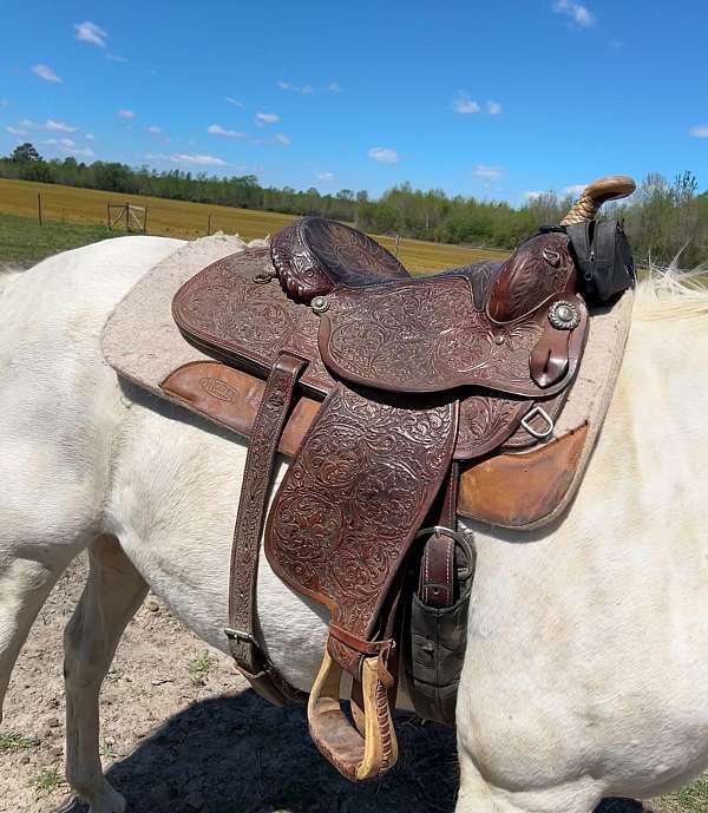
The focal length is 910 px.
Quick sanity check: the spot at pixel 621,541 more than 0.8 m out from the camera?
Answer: yes
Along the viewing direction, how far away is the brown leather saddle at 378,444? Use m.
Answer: 1.34 m
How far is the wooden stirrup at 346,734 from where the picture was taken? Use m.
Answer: 1.44 m
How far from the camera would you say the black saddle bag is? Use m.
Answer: 1.34 m
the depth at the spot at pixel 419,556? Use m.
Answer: 1.33 m
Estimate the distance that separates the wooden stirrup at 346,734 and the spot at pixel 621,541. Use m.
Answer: 0.55 m
